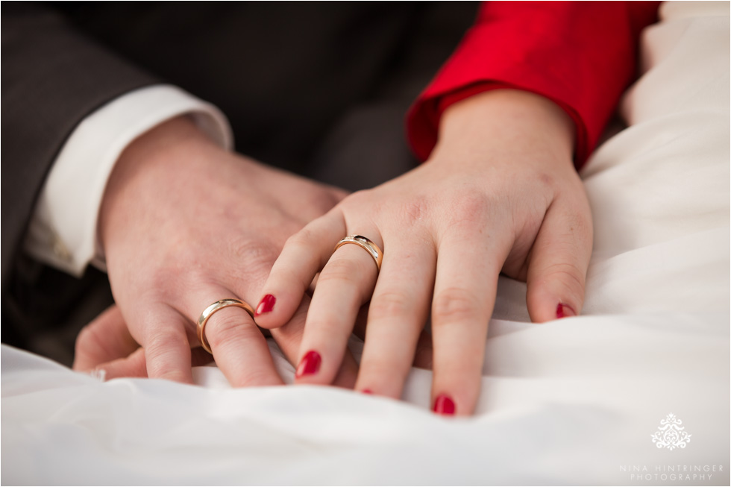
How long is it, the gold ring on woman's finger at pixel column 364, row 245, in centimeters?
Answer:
approximately 1.6cm
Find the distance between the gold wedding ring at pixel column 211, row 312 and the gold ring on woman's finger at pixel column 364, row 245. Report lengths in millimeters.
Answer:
approximately 65mm
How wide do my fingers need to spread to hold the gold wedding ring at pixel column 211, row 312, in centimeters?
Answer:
approximately 2.1cm
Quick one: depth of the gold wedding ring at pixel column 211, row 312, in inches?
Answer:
approximately 9.8in
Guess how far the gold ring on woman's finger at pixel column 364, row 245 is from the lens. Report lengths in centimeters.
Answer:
approximately 24.4cm
